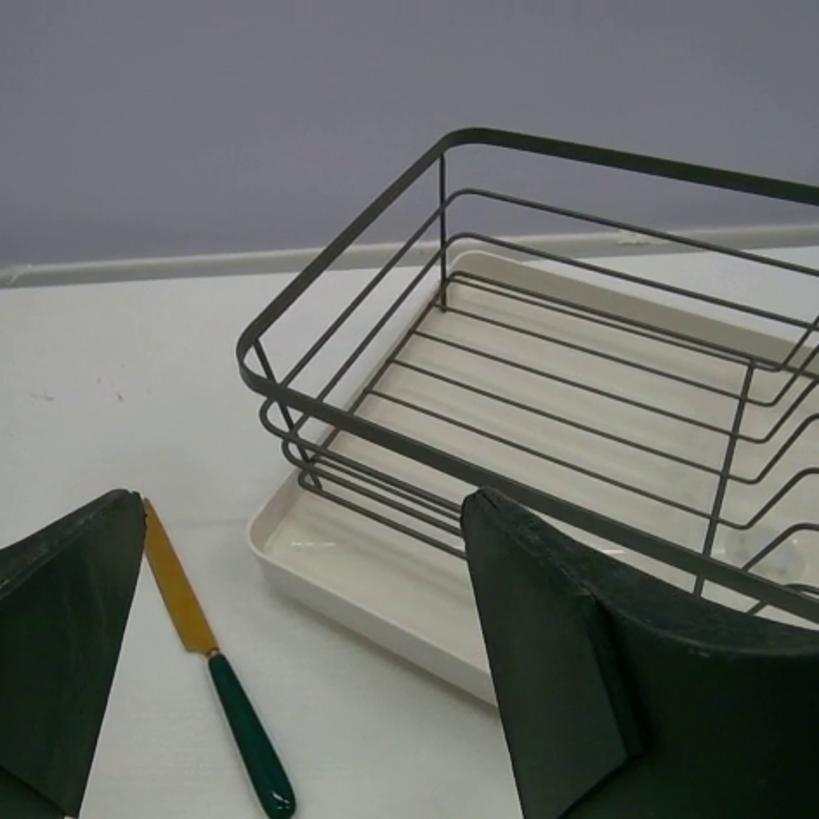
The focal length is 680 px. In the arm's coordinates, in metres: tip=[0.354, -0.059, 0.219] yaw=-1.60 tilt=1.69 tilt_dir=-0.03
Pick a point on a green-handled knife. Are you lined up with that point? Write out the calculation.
Green-handled knife: at (259, 755)
Spot straight below the gripper: (334, 800)
Gap right in the image: about -0.032 m
Gap up in the image: about 0.016 m
Image right, in the arm's axes = (cos(yaw), sin(yaw)) = (cos(-1.60), sin(-1.60)) = (-0.029, -1.000)
Image up, in the arm's axes = (-sin(yaw), cos(yaw)) = (1.000, -0.029)
Move = gap right * image right + gap up * image up = -0.032 * (-0.029, -1.000) + 0.016 * (1.000, -0.029) = (0.017, 0.032) m
Target = tip + move = (0.354, -0.059) + (0.017, 0.032) = (0.371, -0.027) m
Length of the move = sqrt(0.017^2 + 0.032^2) = 0.036 m
Lined up (within 0.02 m)? 0.036 >= 0.02, so no
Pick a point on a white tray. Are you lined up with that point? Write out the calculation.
White tray: at (394, 589)
Spot straight below the gripper: (334, 800)
Gap right in the image: about 0.031 m
Gap up in the image: about 0.088 m
Image right, in the arm's axes = (cos(yaw), sin(yaw)) = (cos(-1.60), sin(-1.60)) = (-0.029, -1.000)
Image up, in the arm's axes = (-sin(yaw), cos(yaw)) = (1.000, -0.029)
Move = gap right * image right + gap up * image up = 0.031 * (-0.029, -1.000) + 0.088 * (1.000, -0.029) = (0.087, -0.034) m
Target = tip + move = (0.354, -0.059) + (0.087, -0.034) = (0.441, -0.093) m
Length of the move = sqrt(0.087^2 + (-0.034)^2) = 0.093 m
Lined up (within 0.02 m)? 0.093 >= 0.02, so no
